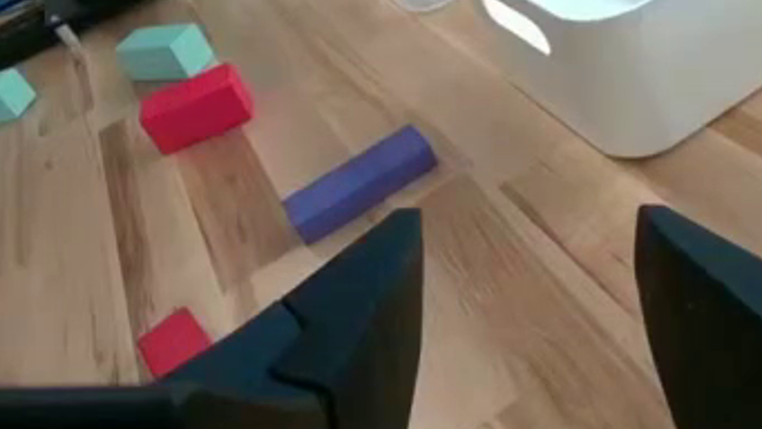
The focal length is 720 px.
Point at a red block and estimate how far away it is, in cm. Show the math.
Position in the image: (199, 106)
Edges: (146, 129), (243, 89)
Size in the image = √((243 − 146)² + (129 − 89)²) = 105 px
Actual size ≈ 6.3 cm
Depth = focal length × actual size / size in the image = 720 × 6.3 / 105 = 43.2 cm
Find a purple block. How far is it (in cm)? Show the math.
Position in the image: (378, 173)
Edges: (293, 225), (427, 144)
Size in the image = √((427 − 293)² + (225 − 144)²) = 157 px
Actual size ≈ 7.5 cm
Depth = focal length × actual size / size in the image = 720 × 7.5 / 157 = 34.4 cm
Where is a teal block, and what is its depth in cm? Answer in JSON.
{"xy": [1, 97], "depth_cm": 55.4}
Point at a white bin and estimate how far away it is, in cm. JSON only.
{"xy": [662, 5], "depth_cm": 27.2}
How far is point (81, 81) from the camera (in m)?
0.580
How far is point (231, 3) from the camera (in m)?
0.616
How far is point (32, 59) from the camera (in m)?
0.656
